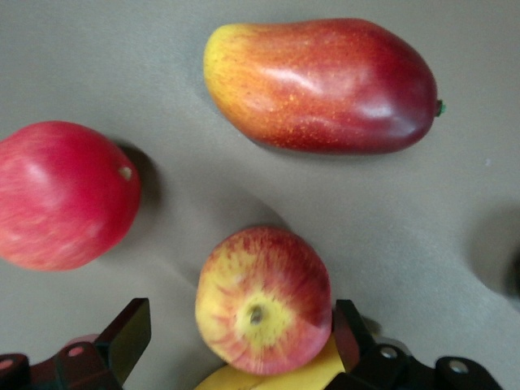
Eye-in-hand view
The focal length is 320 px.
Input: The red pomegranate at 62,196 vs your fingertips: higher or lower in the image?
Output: higher
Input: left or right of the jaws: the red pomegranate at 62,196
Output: left
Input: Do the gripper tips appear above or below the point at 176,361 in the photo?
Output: above
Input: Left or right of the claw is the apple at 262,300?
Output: right
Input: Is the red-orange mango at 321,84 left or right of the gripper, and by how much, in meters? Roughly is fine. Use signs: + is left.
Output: -0.04
